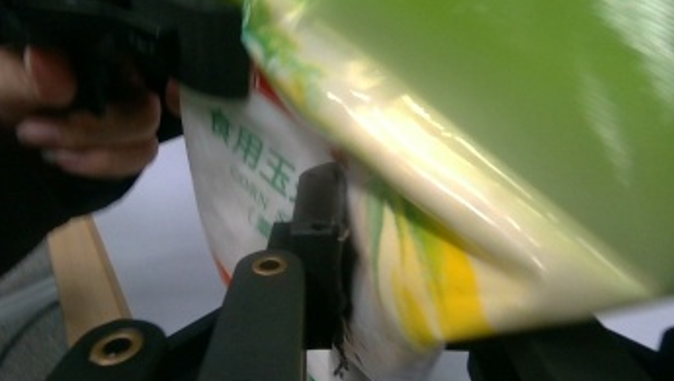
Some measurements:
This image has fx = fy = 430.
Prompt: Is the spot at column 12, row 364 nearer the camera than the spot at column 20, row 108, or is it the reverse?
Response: spot at column 20, row 108

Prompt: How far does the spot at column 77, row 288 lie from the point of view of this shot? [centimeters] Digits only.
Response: 40.4

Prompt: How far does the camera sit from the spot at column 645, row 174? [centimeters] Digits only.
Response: 5.7

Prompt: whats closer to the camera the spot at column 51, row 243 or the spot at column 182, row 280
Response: spot at column 182, row 280

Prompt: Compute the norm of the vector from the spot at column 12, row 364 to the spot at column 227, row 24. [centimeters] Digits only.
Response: 143.1

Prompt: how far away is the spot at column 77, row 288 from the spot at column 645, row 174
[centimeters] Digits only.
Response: 46.3

